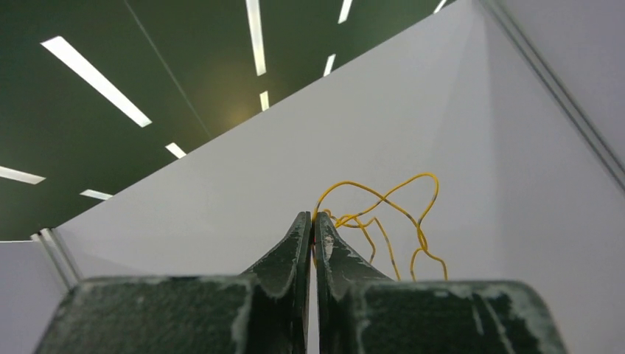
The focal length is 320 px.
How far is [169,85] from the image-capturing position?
237.1cm

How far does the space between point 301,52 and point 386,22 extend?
1.003 meters

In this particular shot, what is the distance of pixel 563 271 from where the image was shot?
0.756 m

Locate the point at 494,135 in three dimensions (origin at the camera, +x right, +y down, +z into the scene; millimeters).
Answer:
(447, -107, 799)

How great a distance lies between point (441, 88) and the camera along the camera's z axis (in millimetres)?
807

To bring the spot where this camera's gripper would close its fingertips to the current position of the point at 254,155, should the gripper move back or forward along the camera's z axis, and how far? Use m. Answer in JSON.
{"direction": "forward", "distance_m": 0.588}

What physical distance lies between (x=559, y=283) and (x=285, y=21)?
8.038 ft

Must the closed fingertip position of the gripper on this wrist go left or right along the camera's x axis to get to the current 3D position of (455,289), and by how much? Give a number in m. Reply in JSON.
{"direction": "right", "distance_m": 0.016}

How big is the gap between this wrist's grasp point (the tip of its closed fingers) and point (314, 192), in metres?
0.586

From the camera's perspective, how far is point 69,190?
257.0 cm

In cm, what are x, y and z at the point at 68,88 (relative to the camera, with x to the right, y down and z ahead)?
(-153.6, -54.9, 194.3)

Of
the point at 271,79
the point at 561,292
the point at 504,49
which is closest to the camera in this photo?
the point at 561,292

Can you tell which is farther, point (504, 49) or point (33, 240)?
point (504, 49)

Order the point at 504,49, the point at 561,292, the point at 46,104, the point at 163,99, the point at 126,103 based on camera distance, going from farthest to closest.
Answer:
1. the point at 163,99
2. the point at 126,103
3. the point at 46,104
4. the point at 504,49
5. the point at 561,292

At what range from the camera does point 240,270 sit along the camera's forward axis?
0.692m

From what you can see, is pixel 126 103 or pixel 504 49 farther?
pixel 126 103

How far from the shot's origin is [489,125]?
80.2cm

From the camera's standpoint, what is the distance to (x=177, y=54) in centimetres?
220.8

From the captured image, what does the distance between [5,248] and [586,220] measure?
1.263 metres

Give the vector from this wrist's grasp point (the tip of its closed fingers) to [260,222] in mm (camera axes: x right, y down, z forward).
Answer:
(-126, 81, 564)

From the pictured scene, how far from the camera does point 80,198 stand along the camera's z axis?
2716 mm

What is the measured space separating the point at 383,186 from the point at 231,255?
380 mm

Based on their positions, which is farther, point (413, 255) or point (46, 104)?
point (46, 104)

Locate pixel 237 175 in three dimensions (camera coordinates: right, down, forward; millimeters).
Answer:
(-183, -6, 726)

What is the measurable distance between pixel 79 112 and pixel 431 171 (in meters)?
2.331

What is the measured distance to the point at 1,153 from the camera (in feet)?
6.527

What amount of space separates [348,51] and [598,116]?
285.1cm
